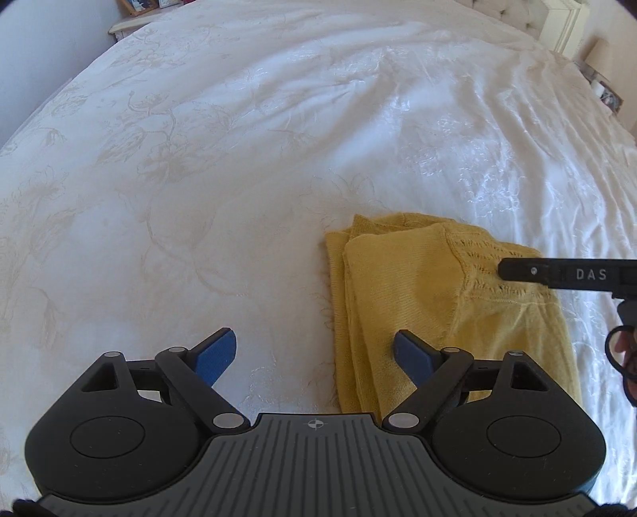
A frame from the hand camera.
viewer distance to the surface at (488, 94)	0.384 m
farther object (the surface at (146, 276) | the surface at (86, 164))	the surface at (86, 164)
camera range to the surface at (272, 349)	0.173 m
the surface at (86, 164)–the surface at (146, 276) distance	0.161 m
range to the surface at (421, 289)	0.176 m
